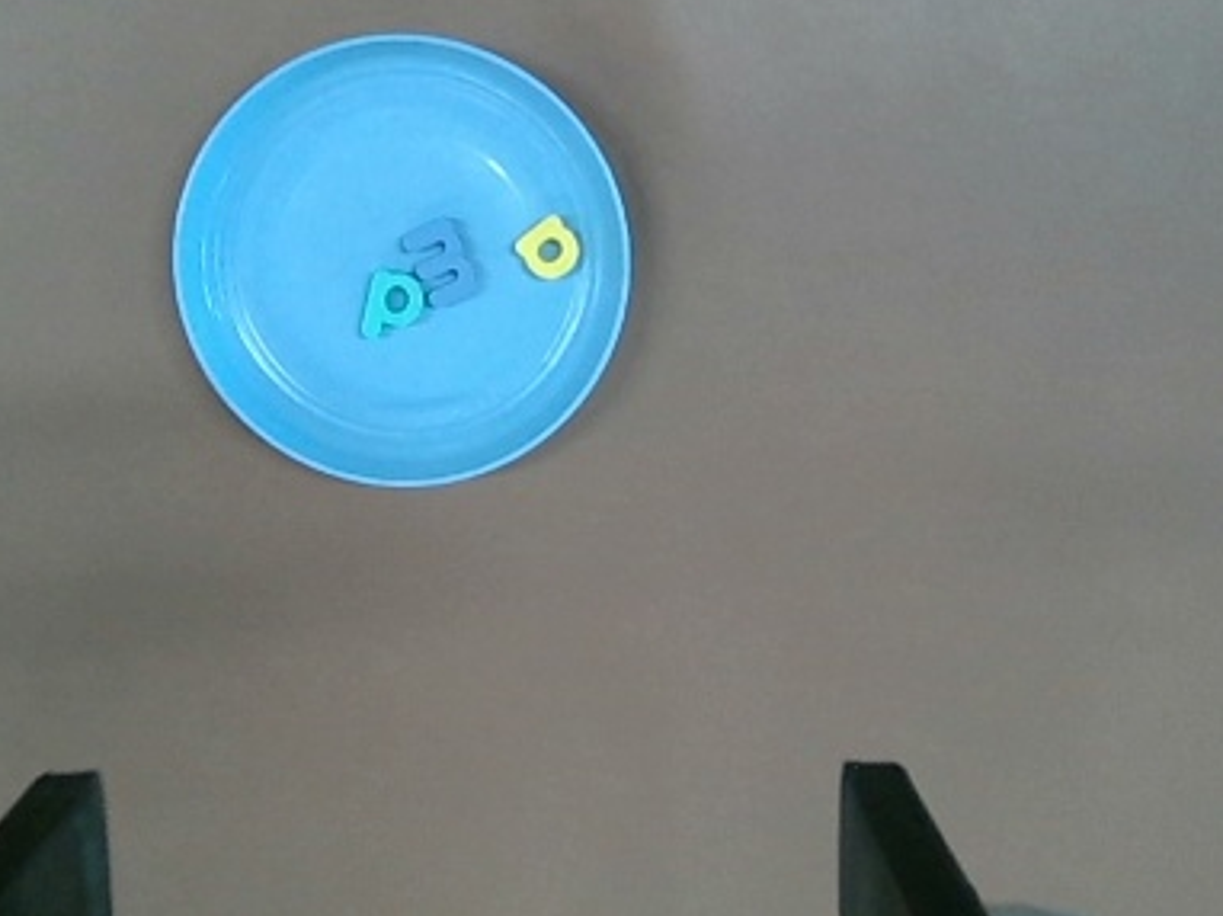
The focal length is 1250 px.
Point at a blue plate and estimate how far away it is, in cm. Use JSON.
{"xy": [372, 139], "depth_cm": 55.1}
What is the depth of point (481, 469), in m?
0.556
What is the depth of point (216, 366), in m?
0.548
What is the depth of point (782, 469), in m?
0.586
